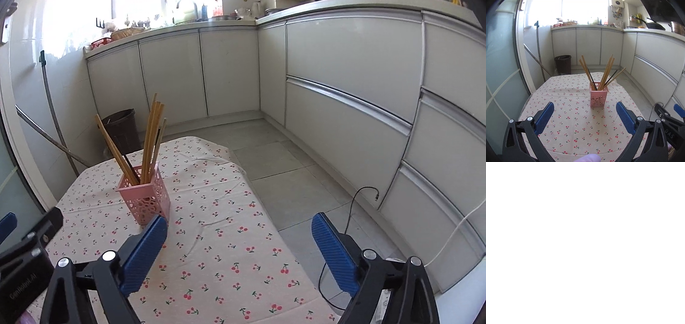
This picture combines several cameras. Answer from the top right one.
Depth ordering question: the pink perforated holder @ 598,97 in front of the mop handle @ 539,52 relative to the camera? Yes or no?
yes
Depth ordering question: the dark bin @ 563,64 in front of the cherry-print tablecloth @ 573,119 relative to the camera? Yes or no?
no
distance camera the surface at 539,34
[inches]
The range from the camera to the surface at 539,34 is 25 in.
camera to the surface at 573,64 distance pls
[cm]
The camera sees the surface at 573,64 at a depth of 132 cm.
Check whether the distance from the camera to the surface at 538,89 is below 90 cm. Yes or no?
yes
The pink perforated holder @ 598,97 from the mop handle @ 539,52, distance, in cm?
The pink perforated holder @ 598,97 and the mop handle @ 539,52 sit about 66 cm from each other.
